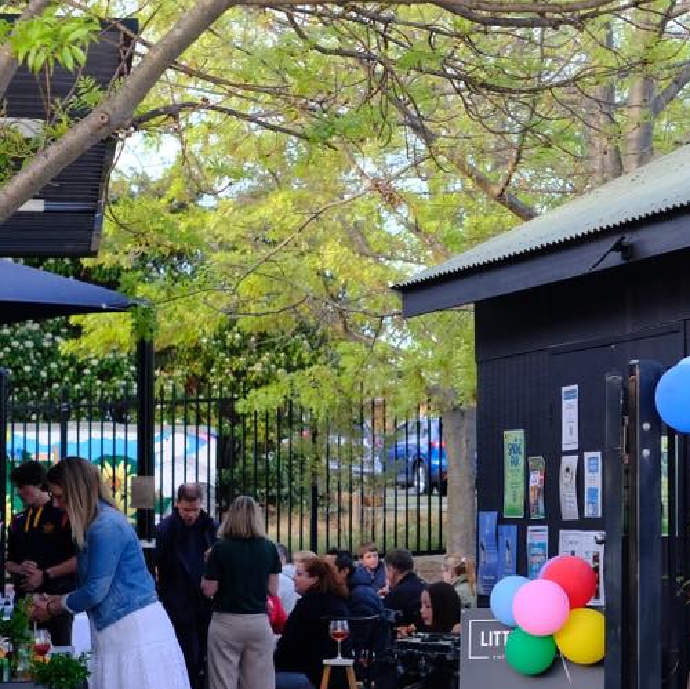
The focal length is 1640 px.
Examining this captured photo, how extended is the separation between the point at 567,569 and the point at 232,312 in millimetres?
11649

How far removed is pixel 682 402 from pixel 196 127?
20.3ft

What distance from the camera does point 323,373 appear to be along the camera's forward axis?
19517 millimetres

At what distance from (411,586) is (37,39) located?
8.12 metres

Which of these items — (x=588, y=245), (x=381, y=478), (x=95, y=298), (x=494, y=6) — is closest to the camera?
(x=494, y=6)

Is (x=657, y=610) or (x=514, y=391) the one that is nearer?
(x=657, y=610)

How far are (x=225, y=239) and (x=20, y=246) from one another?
747cm

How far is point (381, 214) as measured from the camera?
18.4m

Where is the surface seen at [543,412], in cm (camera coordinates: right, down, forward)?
(122, 42, 1017)

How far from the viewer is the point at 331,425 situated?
20700 mm

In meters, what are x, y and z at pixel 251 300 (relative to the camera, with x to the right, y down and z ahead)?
(-1.06, -0.50, 18.71)

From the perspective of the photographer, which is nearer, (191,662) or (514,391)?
(514,391)

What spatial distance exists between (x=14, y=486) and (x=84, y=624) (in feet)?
12.0

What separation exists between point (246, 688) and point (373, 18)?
5.36 metres

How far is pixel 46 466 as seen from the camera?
14.9 m

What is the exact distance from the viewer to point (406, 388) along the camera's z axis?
18434 mm

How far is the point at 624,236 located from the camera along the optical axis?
8707 millimetres

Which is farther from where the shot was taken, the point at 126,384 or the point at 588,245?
the point at 126,384

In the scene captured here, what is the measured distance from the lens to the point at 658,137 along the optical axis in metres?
17.9

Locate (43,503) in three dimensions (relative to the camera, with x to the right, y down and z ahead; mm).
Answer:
(-2192, 1153, 11815)

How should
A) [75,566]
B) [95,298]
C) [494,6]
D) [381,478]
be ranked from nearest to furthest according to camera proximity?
[494,6] → [75,566] → [95,298] → [381,478]

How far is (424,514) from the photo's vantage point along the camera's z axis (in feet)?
83.1

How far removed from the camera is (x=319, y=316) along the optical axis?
19.5m
